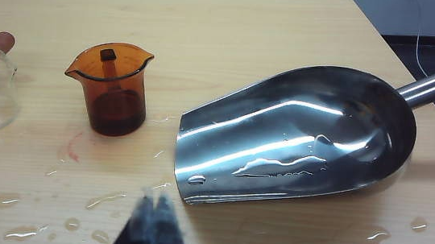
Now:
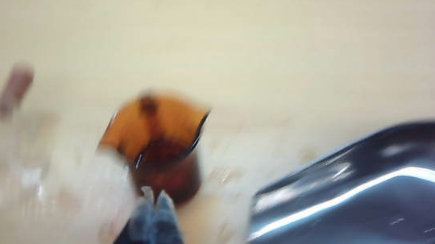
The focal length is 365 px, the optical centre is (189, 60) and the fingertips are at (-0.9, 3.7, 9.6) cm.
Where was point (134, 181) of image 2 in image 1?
[91, 113]
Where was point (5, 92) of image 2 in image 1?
out of view
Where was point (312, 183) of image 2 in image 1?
[225, 108]
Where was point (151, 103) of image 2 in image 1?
[110, 52]
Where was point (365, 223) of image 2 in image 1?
[260, 134]
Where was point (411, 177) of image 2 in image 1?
[297, 105]
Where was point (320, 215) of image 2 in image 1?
[229, 127]
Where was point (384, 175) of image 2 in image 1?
[277, 104]
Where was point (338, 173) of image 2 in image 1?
[245, 102]
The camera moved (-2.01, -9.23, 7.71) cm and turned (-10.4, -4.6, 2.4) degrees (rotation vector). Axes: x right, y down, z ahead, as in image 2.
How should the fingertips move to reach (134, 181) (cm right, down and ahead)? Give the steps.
Match in image 1: (91, 113)
Lens distortion: small
Corrected for the turn = (91, 113) rotated by (10.4, 4.6, -2.4) degrees = (124, 49)
Disparity in y = 49 - 181 = -132 px
Pixels from centre = 49 - 60 = -11 px
Depth = (focal length * move down - pixels from centre * move ahead) / disparity = (365 * (-9.23) - (-11) * 7.71) / (-132) = (-3368.95 - (-84.81)) / (-132) = -3284.14 / (-132) = 24.9 cm
Right of the camera = (x - centre x) * depth / focal length = (134 - 189) * 24.9 / 365 = -3.8 cm
Down from the camera = (y - centre y) * depth / focal length = (181 - 60) * 24.9 / 365 = 8.3 cm
From the fingertips = (right, down, depth) - fingertips = (-3.8, 8.3, 24.9) - (-0.9, 3.7, 9.6) = (-2.9, 4.6, 15.3) cm
Between the fingers? no
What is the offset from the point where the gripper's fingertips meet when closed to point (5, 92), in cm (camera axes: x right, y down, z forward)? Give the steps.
Match in image 1: out of view, so can't triangulate
Estimated depth ≈ 28.2 cm
Right of the camera = (x - centre x) * depth / focal length = (5 - 189) * 28.2 / 365 = -14.2 cm
Down from the camera = (y - centre y) * depth / focal length = (92 - 60) * 28.2 / 365 = 2.5 cm
From the fingertips = (right, down, depth) - fingertips = (-14.2, 2.5, 28.2) - (-0.9, 3.7, 9.6) = (-13.3, -1.2, 18.6) cm
Between the fingers? no
